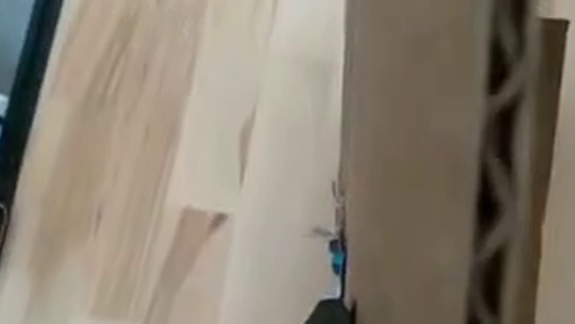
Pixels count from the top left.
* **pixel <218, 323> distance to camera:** 369 mm
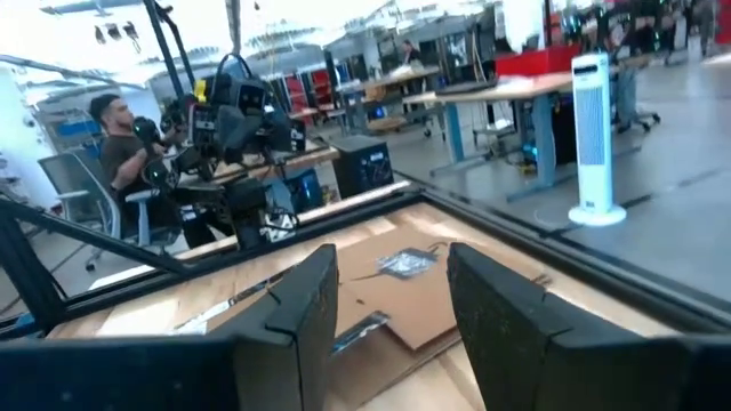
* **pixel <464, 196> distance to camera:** 2958 mm
